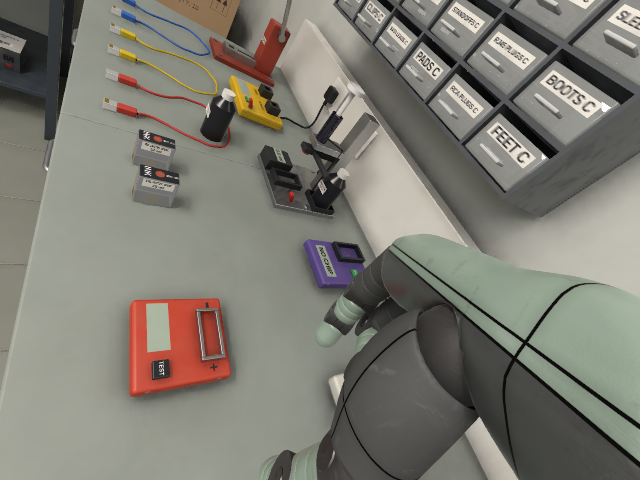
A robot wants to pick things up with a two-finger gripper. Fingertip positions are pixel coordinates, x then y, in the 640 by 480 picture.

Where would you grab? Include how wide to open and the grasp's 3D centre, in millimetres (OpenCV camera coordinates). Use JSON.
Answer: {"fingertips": [[121, 185], [184, 196]], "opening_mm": 82, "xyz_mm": [-241, -71, 442]}

